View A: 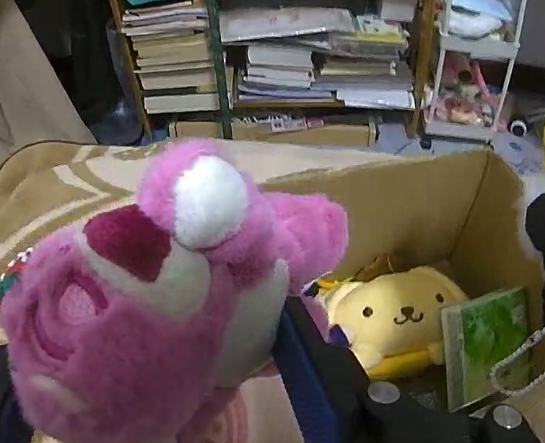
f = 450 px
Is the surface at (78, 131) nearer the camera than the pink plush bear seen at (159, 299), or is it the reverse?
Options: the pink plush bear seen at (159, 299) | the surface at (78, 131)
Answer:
the pink plush bear seen at (159, 299)
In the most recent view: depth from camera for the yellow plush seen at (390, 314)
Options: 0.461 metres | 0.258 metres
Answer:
0.258 metres
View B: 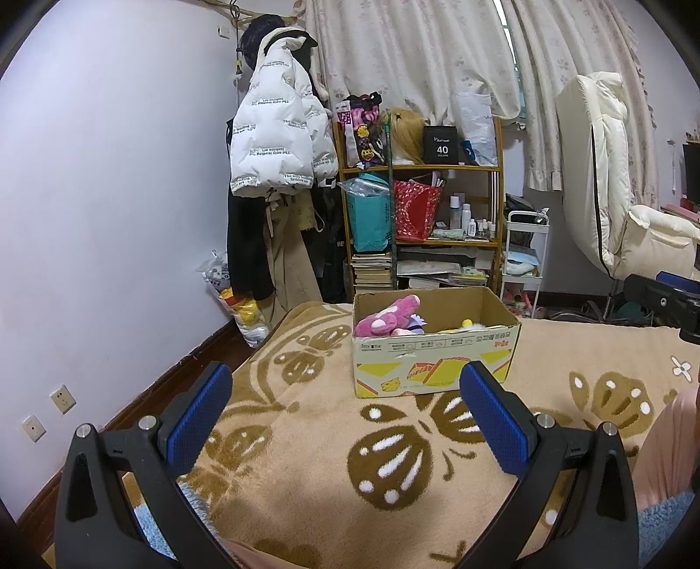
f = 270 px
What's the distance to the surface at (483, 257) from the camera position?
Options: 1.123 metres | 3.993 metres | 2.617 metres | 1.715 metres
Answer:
1.123 metres
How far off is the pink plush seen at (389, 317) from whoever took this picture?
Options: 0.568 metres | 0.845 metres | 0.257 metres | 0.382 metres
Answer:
0.382 metres
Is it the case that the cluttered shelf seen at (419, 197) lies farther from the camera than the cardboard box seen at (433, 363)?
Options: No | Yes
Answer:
Yes
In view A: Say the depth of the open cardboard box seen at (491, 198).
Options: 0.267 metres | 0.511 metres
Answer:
0.267 metres
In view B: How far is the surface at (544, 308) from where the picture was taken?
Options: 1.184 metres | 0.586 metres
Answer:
1.184 metres
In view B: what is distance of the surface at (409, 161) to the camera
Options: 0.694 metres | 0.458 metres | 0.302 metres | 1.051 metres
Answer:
1.051 metres
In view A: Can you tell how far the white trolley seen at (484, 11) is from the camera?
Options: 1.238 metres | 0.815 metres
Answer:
0.815 metres
